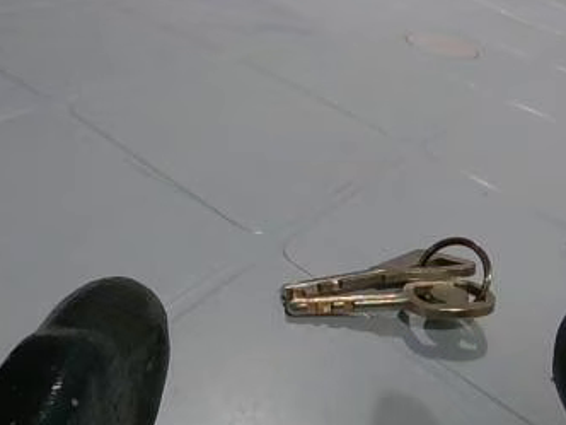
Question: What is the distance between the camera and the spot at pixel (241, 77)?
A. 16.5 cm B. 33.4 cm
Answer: B

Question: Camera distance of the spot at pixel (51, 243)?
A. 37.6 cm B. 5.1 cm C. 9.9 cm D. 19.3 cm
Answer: D

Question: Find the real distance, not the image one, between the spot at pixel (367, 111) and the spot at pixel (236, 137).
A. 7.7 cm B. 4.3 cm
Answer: A

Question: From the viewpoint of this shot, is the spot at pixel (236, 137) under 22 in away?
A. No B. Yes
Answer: B

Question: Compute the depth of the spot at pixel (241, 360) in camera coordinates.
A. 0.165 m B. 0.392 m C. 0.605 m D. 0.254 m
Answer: A

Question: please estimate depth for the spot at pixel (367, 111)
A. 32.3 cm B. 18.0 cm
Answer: A

